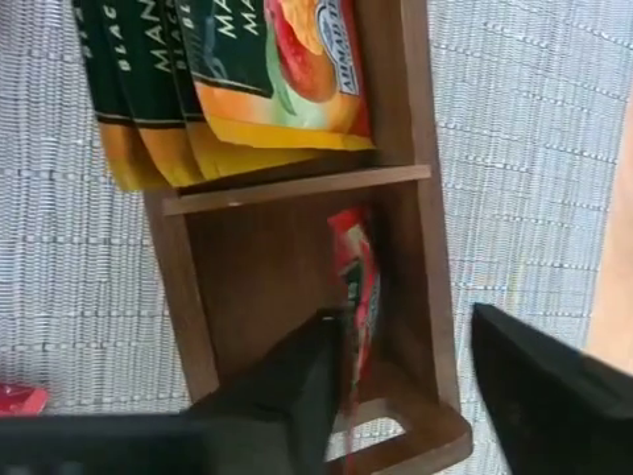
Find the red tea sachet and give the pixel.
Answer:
(358, 285)

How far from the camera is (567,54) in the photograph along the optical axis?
188mm

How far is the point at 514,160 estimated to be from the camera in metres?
0.189

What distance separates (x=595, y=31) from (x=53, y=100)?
8.94 inches

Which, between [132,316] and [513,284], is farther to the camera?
[513,284]

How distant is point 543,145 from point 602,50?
5.7 centimetres

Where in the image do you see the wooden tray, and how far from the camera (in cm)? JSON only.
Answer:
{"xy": [418, 172], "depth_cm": 11.1}

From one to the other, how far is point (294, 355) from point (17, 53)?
127 mm

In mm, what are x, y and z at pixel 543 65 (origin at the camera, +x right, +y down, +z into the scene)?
(104, -79, 186)

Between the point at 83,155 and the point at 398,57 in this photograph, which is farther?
the point at 83,155

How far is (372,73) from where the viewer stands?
0.116 meters

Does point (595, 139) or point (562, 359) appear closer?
point (562, 359)

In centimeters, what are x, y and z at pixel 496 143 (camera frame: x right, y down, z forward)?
(8.1, -4.2, 18.5)

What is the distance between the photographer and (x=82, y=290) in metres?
0.149

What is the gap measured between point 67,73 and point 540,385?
0.503 ft

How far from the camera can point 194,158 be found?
87 mm

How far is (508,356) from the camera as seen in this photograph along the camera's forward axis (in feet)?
0.257

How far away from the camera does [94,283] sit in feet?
0.492

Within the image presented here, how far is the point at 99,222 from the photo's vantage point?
0.148 m
